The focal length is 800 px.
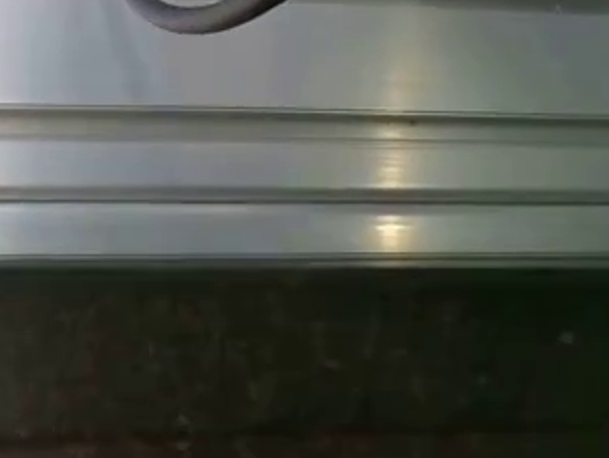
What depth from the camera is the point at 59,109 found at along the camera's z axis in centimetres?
22.5

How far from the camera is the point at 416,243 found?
335 millimetres

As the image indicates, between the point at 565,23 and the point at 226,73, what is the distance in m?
0.109

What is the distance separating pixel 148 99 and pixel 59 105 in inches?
1.00

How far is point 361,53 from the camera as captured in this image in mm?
248

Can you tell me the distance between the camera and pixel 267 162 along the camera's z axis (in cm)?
27.8

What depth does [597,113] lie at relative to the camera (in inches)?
10.55

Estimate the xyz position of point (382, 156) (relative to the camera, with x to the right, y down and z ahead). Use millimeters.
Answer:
(25, -24, 281)

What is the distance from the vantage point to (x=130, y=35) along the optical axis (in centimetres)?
22.8

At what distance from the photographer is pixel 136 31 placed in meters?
0.229

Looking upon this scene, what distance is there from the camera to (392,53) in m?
0.251

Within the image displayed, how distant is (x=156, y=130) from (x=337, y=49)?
0.059 meters

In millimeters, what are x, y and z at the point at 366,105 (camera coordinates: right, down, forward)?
(18, -36, 247)

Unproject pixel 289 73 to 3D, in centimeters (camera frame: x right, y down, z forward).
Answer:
(-0.5, -4.6, 24.1)

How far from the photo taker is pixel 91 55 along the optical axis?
224mm
